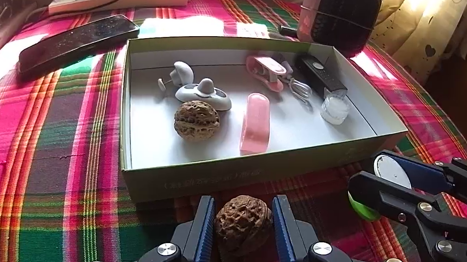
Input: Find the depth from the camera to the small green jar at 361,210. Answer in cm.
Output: ~13.6 centimetres
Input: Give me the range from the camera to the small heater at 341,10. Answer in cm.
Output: ~28.6 centimetres
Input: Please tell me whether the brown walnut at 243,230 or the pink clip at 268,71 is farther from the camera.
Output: The pink clip
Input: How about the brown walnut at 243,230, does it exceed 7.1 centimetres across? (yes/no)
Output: No
